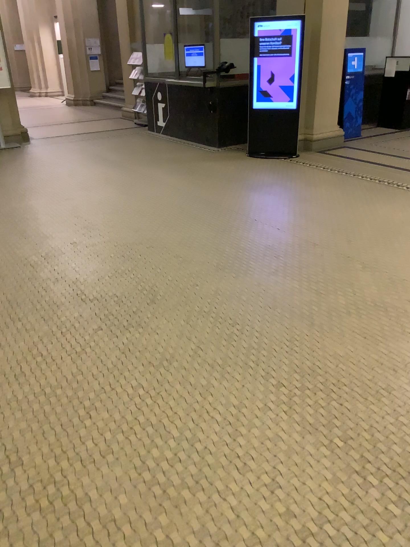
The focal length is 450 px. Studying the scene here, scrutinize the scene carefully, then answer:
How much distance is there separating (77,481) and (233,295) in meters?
1.58

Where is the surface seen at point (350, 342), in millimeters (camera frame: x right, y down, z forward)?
(797, 405, 2469)

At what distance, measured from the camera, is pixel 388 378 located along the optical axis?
86.0 inches

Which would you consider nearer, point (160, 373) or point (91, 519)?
point (91, 519)

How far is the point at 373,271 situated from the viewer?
10.7 ft

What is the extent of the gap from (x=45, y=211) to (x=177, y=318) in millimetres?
2543

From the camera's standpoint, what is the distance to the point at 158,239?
12.7 feet

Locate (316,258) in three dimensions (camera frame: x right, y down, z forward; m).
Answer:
(0.86, -0.07, 3.48)

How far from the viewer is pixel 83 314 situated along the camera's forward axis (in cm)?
281

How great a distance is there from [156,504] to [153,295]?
1.56 m

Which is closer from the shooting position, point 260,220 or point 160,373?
point 160,373

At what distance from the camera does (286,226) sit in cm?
411

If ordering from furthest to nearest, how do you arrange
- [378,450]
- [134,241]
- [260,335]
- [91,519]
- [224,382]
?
[134,241]
[260,335]
[224,382]
[378,450]
[91,519]

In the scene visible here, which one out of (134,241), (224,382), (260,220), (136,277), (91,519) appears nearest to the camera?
(91,519)

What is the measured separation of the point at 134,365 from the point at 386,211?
10.4 feet

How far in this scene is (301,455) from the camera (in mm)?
1781

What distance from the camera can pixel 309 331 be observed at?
102 inches

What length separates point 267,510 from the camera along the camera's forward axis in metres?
1.57

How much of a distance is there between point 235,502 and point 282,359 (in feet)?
2.89

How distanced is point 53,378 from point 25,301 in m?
0.89

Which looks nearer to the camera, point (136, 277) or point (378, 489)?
point (378, 489)

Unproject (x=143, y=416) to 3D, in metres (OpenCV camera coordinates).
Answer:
(-0.27, 0.66, 1.99)

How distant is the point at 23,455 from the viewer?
1.83m
